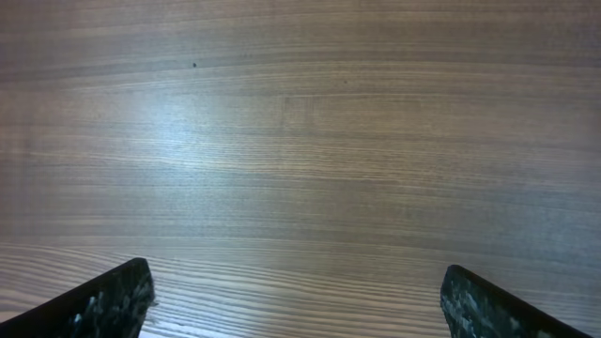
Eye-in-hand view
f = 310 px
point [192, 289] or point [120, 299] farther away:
point [192, 289]
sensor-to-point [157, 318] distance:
15.8 in
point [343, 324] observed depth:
14.9 in
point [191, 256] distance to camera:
15.8 in
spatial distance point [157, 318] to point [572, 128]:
22.6 in
